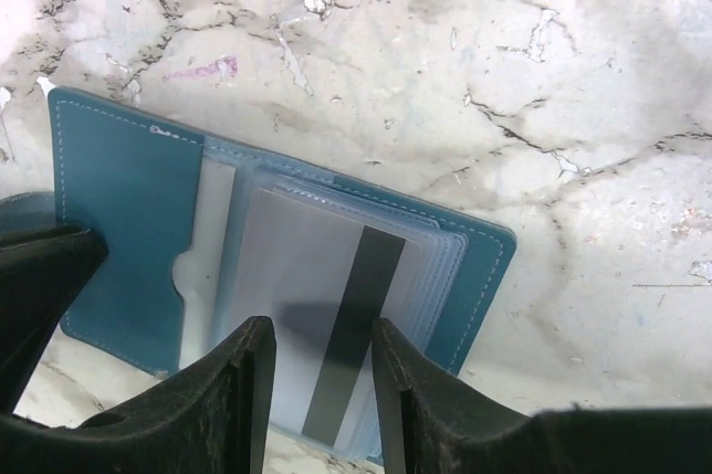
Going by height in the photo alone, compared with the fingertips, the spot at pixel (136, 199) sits higher.
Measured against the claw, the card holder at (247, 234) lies left.
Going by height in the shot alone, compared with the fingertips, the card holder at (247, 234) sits higher.
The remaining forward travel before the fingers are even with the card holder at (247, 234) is 0.03 metres.
